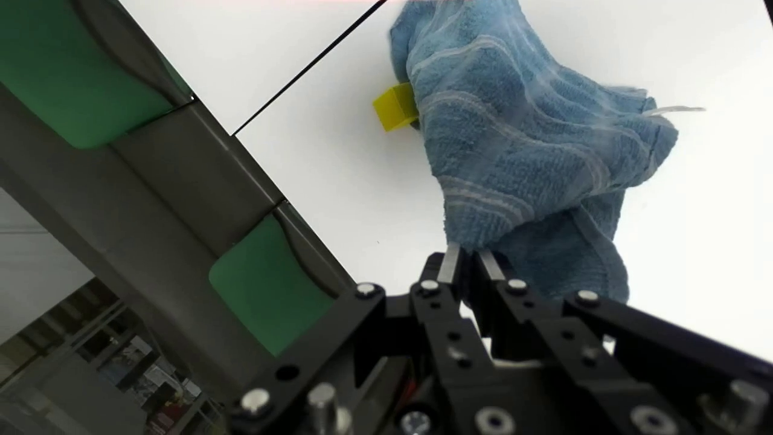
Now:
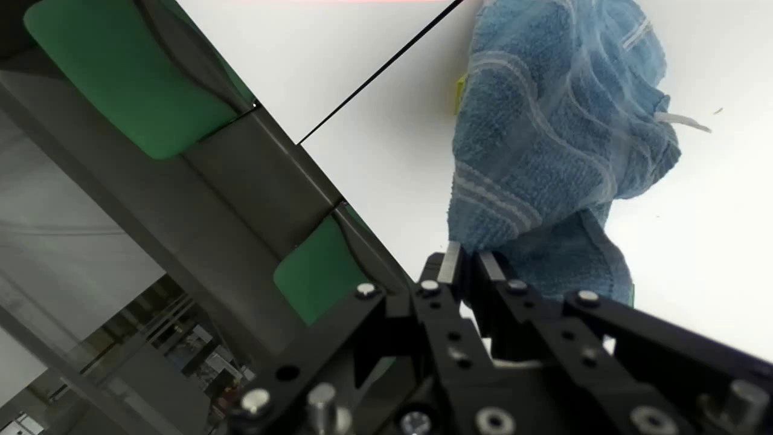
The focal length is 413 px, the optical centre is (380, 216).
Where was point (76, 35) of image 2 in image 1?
out of view
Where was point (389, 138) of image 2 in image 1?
[324, 130]
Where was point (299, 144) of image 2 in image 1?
[234, 135]
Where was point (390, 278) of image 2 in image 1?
[333, 278]
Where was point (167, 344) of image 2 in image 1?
[101, 357]
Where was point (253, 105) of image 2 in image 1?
[191, 98]
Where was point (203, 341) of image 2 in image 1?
[141, 353]
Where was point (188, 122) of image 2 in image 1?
[117, 111]
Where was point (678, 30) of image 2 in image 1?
[586, 33]
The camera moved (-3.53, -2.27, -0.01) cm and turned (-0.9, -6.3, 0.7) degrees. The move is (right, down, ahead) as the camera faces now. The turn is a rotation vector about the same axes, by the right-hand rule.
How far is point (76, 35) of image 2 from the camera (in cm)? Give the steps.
Same point in image 1: out of view, so can't triangulate
Depth ≈ 103.9 cm
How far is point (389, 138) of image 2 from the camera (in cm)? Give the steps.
Same point in image 1: (324, 130)
Lens distortion: small
With the camera's turn undone = (324, 130) rotated by (0.9, 6.3, -0.7) degrees = (369, 124)
Shift in x = 369 − 389 = -20 px
Pixels from centre = 369 − 380 = -11 px
Depth = (focal length × move right − pixels from centre × move ahead) / shift = (413 × (-3.53) − (-11) × (-0.01)) / (-20) = (-1457.89 − 0.11) / (-20) = -1458 / (-20) = 72.9 cm
